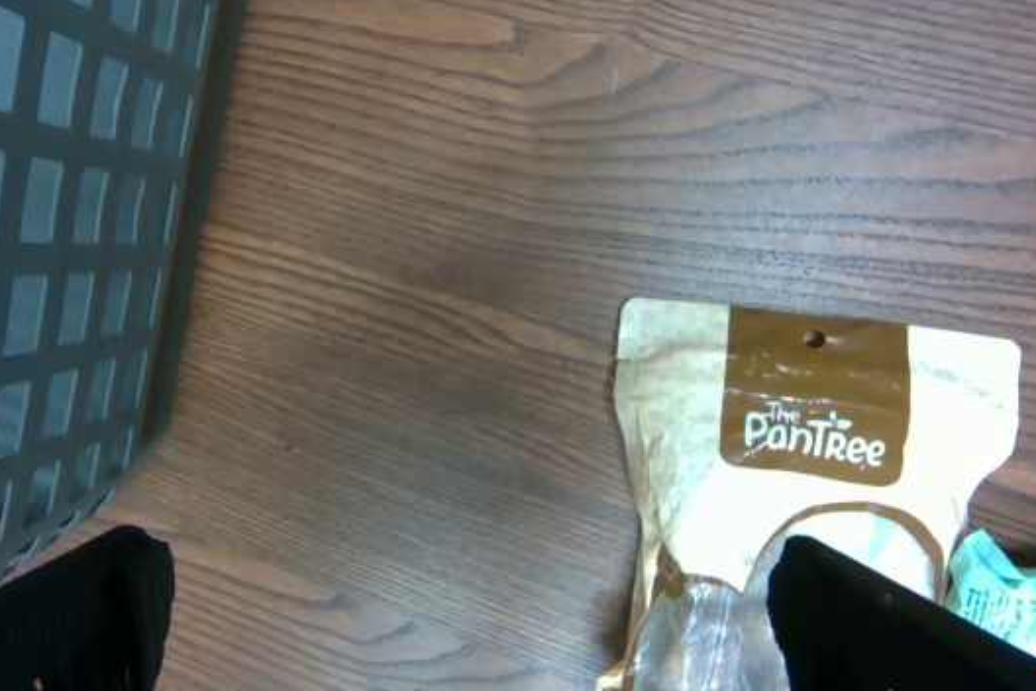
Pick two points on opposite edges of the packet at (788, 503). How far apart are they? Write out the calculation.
True size ≈ 13.1 cm
Endpoints: (634, 495), (965, 514)
Size in pixels = √((965 − 634)² + (514 − 495)²) = 332 px
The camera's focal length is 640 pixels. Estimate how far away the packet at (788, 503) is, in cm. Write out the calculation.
Distance = focal length × true size / size in pixels = 640 × 13.1 / 332 = 25.3 cm
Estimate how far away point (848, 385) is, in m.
0.249
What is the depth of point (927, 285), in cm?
25.7
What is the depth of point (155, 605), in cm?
9.8
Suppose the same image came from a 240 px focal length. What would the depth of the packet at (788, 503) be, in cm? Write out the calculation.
Distance = focal length × true size / size in pixels = 240 × 13.1 / 332 = 9.5 cm
